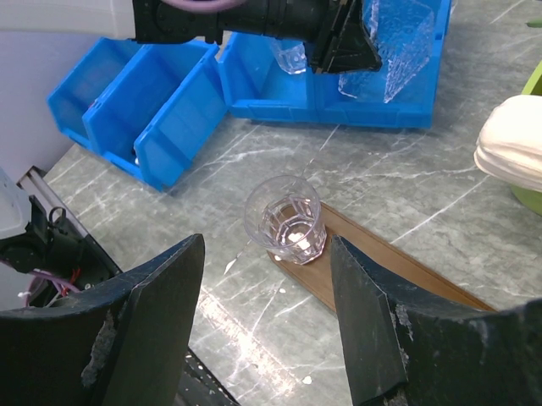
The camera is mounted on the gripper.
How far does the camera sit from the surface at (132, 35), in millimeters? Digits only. 303
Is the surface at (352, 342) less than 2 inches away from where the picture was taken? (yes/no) no
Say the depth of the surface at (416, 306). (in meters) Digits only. 0.072
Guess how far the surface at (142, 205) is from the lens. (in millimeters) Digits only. 579
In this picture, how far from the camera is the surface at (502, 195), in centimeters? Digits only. 39.4
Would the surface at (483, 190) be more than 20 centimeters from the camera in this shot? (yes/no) yes
